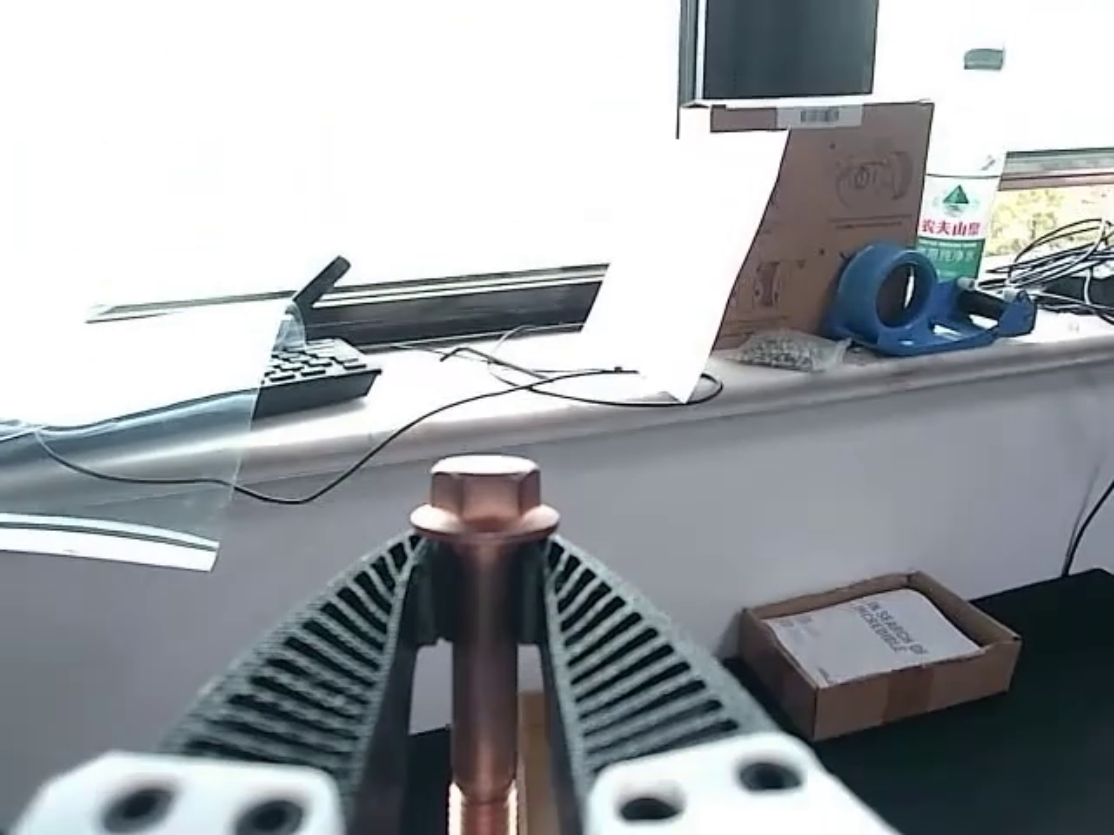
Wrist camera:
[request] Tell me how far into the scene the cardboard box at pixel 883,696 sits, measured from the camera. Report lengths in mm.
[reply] around 699 mm
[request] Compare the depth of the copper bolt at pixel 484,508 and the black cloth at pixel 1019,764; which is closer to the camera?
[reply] the copper bolt
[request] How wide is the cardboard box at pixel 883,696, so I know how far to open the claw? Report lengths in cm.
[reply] around 12.3 cm
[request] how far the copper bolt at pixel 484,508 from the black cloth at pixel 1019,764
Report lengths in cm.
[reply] around 74.6 cm
